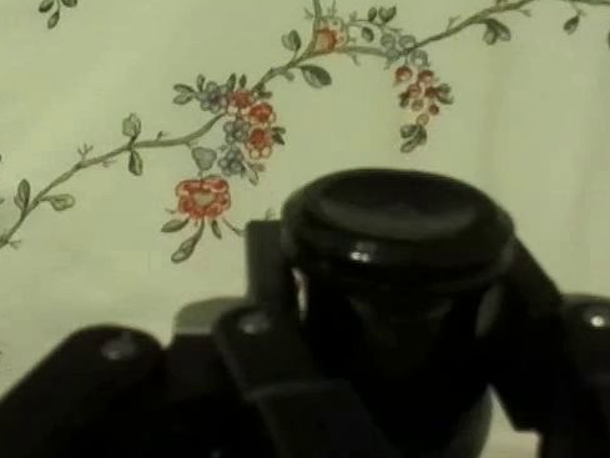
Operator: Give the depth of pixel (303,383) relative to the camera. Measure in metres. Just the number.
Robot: 0.107
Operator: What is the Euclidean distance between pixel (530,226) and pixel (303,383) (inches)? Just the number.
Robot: 6.1
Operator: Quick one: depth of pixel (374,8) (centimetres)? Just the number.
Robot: 27.1
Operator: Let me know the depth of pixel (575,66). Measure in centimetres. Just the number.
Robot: 26.4
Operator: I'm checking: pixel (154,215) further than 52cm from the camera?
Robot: no
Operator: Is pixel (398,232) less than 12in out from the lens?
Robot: yes
